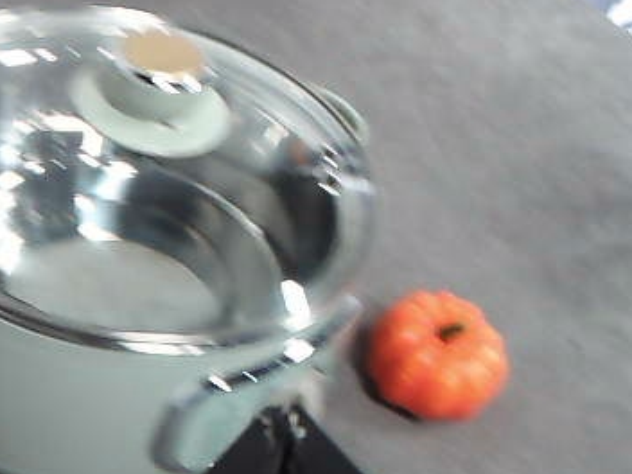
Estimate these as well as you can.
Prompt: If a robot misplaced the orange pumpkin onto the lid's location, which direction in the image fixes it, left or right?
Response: Right

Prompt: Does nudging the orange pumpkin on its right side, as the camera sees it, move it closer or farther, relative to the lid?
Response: Closer

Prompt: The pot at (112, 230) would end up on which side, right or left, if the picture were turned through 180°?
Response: Right

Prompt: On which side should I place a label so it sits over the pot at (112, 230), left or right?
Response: Left

